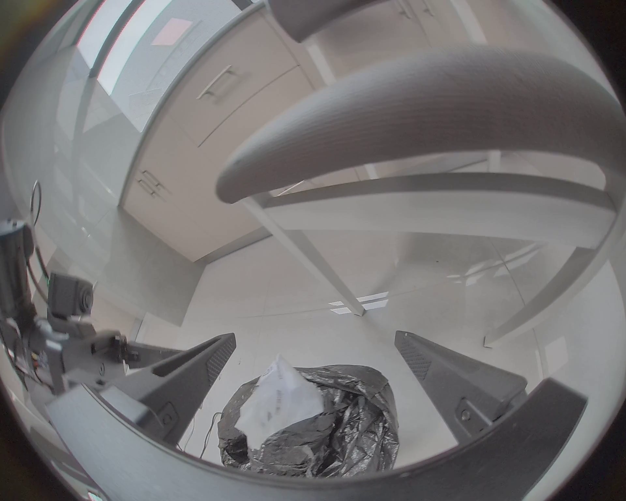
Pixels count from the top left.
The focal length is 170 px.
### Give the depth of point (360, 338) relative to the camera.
403 millimetres

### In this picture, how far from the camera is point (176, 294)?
928 millimetres

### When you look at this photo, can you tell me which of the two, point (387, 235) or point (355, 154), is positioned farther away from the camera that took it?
point (387, 235)

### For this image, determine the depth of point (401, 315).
383 millimetres

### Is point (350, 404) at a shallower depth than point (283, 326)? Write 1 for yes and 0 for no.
1

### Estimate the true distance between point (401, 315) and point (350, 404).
301 millimetres

